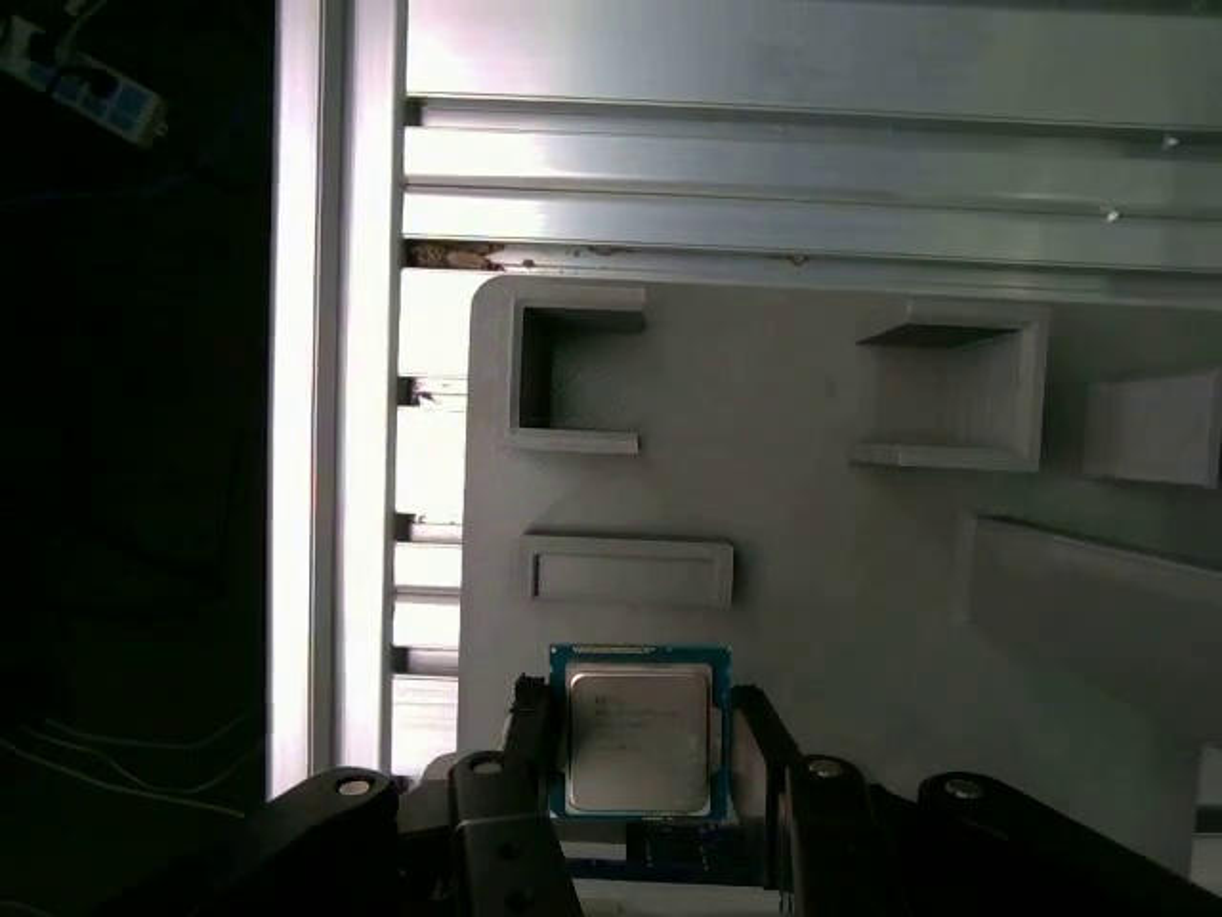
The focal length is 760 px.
Does the long shallow pocket surpass 40 millimetres in width?
no
How long is the long shallow pocket please in millimeters? Digits only.
57
Tell me: the grey tray or the cpu, which is nearer the camera?
cpu
How much distance lies between the grey tray at (x=860, y=612) and the cpu at (x=640, y=730), point to point in millimeters? Digits only.
91
Report the depth value at the long shallow pocket. Give it in millimeters. Digits only.
207
